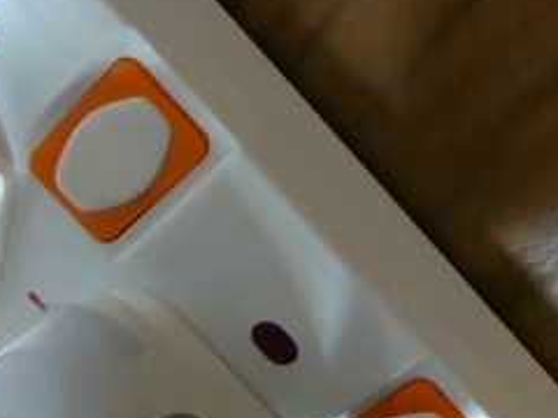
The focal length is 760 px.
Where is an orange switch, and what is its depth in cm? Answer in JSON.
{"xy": [122, 147], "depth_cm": 9.5}
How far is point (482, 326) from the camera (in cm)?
10.5
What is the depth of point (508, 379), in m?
0.103
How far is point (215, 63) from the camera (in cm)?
9.6
